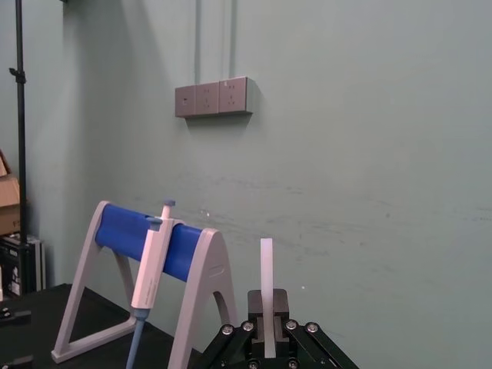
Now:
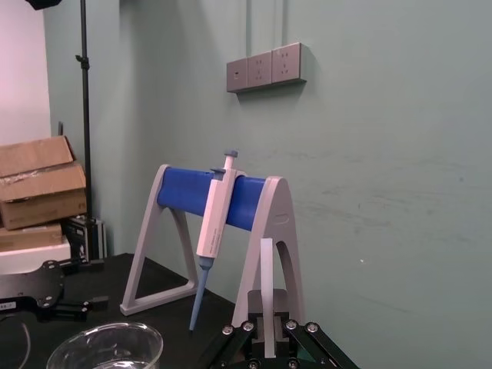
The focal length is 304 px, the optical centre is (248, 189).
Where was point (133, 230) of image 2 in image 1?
[75, 250]
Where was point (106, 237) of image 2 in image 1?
[45, 258]
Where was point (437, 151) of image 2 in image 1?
[368, 188]
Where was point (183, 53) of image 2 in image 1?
[131, 72]
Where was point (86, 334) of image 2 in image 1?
out of view
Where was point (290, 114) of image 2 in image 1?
[237, 144]
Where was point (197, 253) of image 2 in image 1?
[133, 303]
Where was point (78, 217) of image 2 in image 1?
[11, 236]
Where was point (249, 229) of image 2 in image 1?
[185, 280]
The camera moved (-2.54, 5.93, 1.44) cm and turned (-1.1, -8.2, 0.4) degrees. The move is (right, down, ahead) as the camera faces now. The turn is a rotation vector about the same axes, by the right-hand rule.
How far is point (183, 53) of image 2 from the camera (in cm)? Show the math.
In image 1: (131, 72)
Lens distortion: small
Without the rotation = (131, 72) rotated by (1.1, 8.2, -0.4) degrees = (177, 71)
Parallax in y = 71 − 53 = 18 px
Pixels from centre = 71 − 189 = -118 px
Depth = (focal length × move down − pixels from centre × move ahead) / parallax = (304 × 5.93 − (-118) × 1.44) / 18 = (1802.72 − (-169.92)) / 18 = 1972.64 / 18 = 109.6 cm
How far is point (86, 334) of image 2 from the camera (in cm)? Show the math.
In image 1: out of view, so can't triangulate
Estimated depth ≈ 30.0 cm
